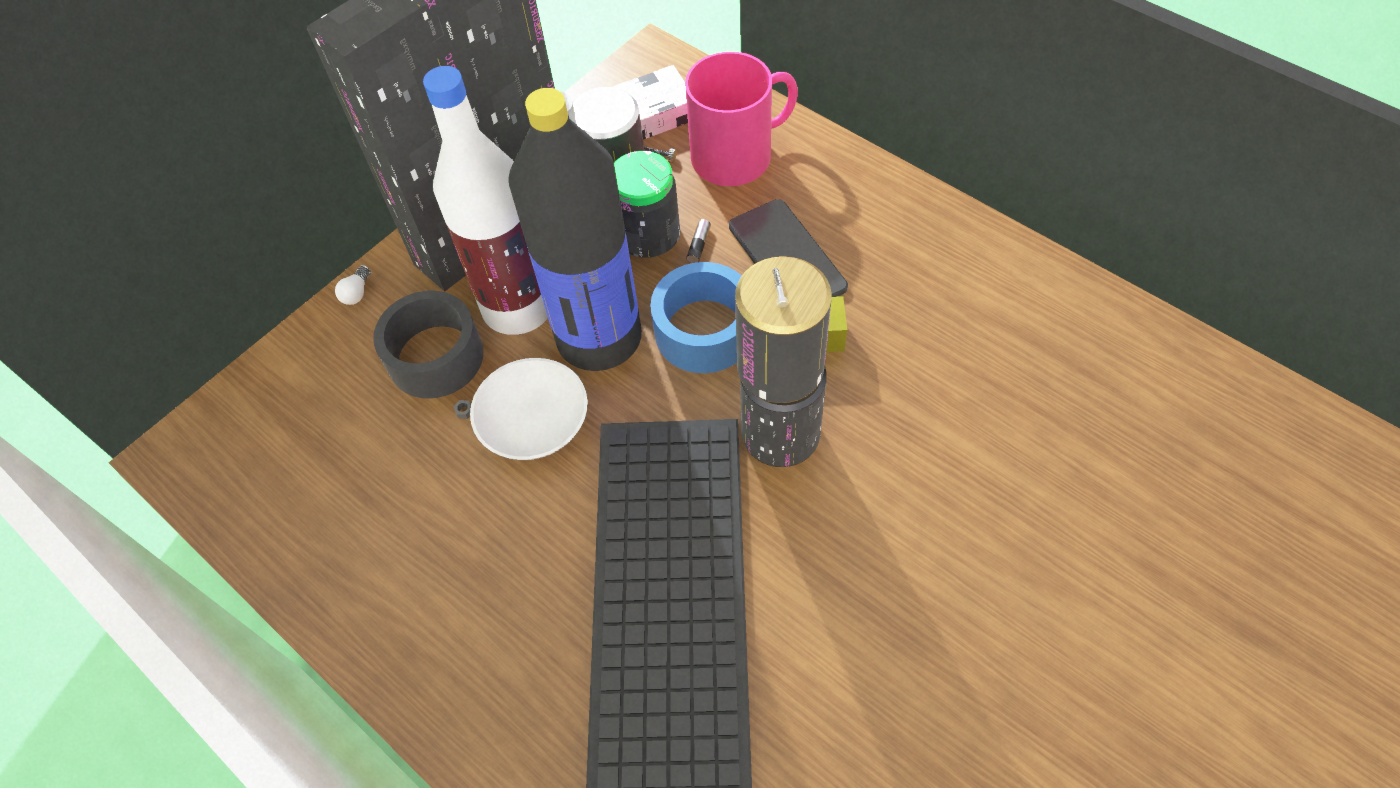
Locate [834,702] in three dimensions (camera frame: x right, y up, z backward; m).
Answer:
(0.110, -0.253, -0.849)

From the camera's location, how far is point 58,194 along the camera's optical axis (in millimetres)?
1153

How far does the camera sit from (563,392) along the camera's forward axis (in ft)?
3.299

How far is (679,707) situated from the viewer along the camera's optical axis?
32.91 inches

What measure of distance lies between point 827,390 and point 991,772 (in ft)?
1.215

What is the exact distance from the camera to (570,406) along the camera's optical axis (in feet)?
3.274

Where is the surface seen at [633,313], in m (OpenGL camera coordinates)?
(-0.064, 0.077, -0.994)

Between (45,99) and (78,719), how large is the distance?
2.922 feet

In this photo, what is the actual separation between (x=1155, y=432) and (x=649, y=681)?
1.702ft

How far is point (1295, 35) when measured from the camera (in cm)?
208.1

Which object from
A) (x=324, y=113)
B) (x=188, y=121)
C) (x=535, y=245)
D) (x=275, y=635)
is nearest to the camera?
(x=535, y=245)

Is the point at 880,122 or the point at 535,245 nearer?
the point at 535,245

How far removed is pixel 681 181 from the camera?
1151 mm

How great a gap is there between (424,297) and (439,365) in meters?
0.085

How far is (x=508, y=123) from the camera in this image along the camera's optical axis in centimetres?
100.5

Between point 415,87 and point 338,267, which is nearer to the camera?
point 415,87

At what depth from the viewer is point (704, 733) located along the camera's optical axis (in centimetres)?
82.4
